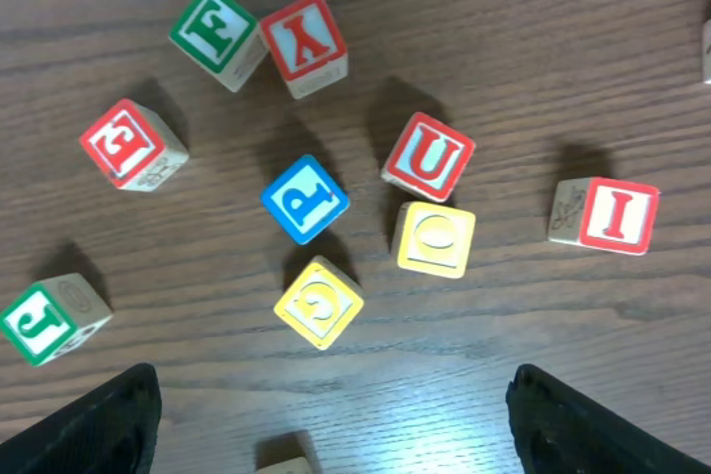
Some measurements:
the yellow cube at pixel (x=319, y=304) width across: 3.0cm
the blue-lettered wooden cube at pixel (x=304, y=199) width across: 3.0cm
